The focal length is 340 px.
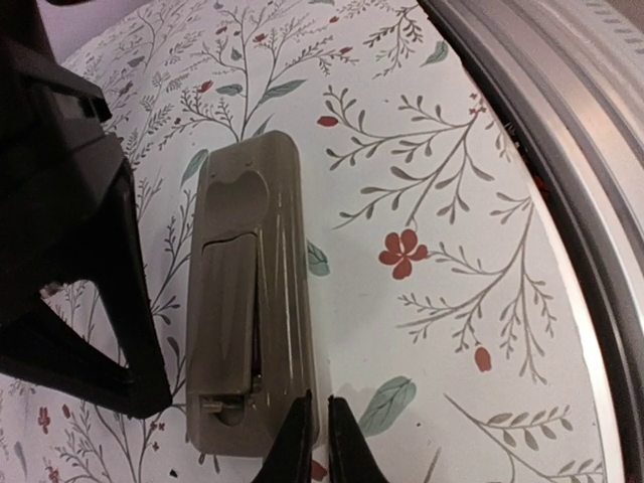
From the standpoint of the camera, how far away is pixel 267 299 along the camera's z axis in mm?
108

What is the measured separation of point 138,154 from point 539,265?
0.24 metres

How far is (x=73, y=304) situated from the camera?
0.559 ft

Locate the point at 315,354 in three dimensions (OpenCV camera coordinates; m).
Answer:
(-0.001, 0.043, 0.120)

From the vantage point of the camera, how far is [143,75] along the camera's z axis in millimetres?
264

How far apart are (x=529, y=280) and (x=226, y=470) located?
0.13 m

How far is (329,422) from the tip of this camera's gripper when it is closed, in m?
0.01

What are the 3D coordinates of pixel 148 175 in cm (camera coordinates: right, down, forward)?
(-10.6, -3.8, 19.3)

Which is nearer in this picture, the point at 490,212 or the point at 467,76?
the point at 490,212

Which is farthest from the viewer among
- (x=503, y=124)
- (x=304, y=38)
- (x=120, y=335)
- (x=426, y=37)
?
(x=304, y=38)

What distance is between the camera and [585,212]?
0.11 m

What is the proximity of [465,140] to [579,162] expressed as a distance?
5.3cm

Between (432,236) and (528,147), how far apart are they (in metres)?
0.07

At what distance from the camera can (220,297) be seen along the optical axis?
0.11 metres

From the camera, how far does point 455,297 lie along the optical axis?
11.3cm

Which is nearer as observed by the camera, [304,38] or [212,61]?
[304,38]

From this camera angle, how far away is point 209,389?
9.6 centimetres

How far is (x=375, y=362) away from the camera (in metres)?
0.11

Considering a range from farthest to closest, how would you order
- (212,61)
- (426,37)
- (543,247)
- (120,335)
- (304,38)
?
(212,61)
(304,38)
(426,37)
(543,247)
(120,335)

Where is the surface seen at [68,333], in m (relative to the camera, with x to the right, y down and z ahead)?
(-0.080, 0.031, 0.087)

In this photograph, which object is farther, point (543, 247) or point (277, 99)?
point (277, 99)

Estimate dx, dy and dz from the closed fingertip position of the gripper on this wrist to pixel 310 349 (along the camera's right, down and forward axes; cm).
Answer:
(-0.3, -1.4, 1.6)

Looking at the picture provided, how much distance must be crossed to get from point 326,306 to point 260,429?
5.1 cm

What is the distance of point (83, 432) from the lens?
13.3 cm

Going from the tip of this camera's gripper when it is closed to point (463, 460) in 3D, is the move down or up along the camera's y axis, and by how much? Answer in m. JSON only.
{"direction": "down", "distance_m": 0.021}

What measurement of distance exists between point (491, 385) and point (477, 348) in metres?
0.01

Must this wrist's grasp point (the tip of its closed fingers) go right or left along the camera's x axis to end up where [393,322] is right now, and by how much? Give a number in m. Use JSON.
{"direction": "right", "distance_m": 0.026}
